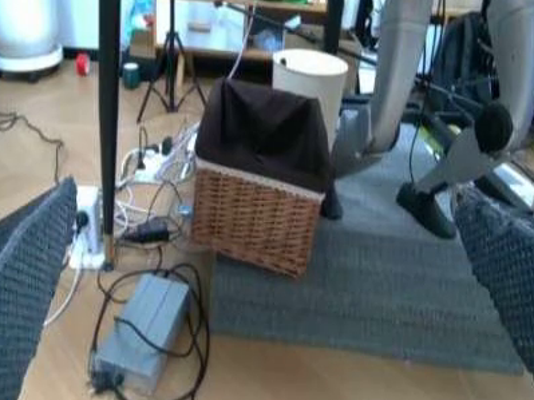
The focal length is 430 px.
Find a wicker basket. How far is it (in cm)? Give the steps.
Location: (254, 218)
Edges: (196, 204), (313, 236)
Span in the image = sqrt((313 - 196)**2 + (236 - 204)**2) = 121 px
Actual span ~ 28.1 cm
Depth = focal length * actual span / span in the image = 430 * 28.1 / 121 = 99.9 cm
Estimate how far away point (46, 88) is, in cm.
227.9
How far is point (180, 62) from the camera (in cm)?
234.3
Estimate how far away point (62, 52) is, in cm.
242.6
